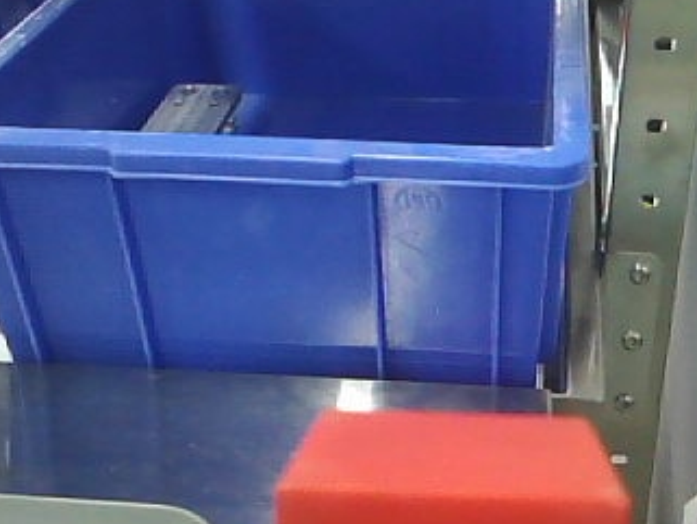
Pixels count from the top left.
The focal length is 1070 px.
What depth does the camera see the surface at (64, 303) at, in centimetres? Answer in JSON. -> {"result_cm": 60}
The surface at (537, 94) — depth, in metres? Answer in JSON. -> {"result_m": 0.93}
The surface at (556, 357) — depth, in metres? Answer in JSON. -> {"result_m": 0.59}
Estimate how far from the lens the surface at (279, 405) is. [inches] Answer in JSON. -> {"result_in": 22}
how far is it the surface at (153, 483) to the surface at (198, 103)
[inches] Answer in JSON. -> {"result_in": 16}
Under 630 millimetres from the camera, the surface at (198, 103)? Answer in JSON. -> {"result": false}
